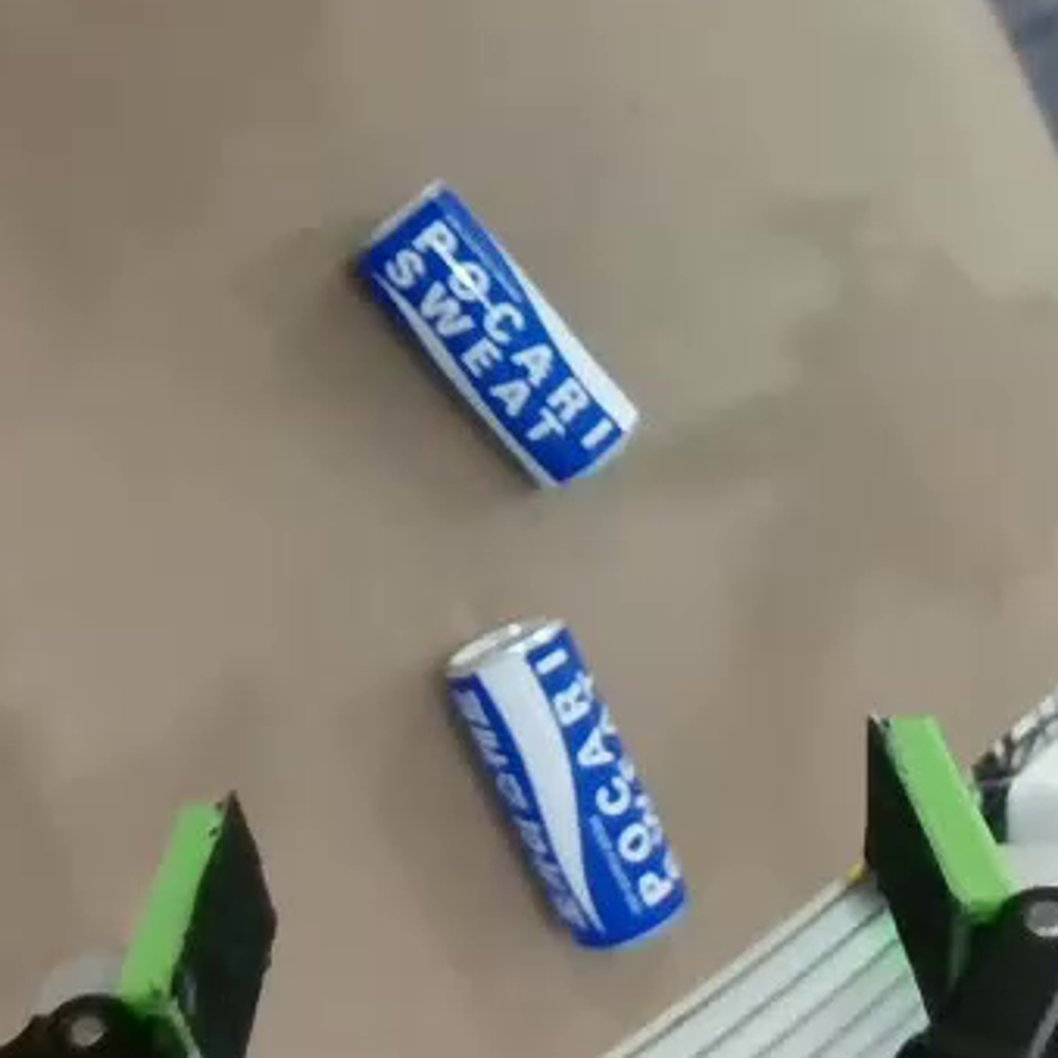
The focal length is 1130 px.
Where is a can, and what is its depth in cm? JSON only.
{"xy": [525, 694], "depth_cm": 45.4}
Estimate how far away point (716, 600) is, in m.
0.605
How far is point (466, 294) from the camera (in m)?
0.486
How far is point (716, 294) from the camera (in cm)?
66.9
